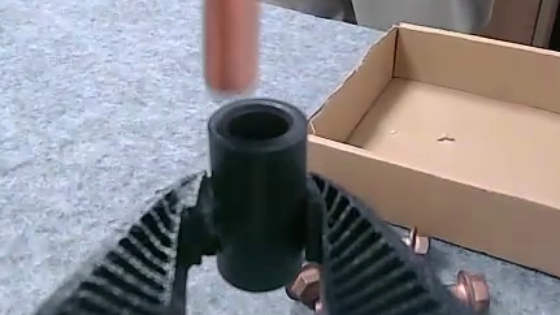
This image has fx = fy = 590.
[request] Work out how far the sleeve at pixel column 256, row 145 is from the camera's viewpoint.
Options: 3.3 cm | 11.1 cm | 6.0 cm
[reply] 11.1 cm
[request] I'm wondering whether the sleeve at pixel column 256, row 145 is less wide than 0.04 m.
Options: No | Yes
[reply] Yes
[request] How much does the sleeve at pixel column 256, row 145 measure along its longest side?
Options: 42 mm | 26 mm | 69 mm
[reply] 42 mm
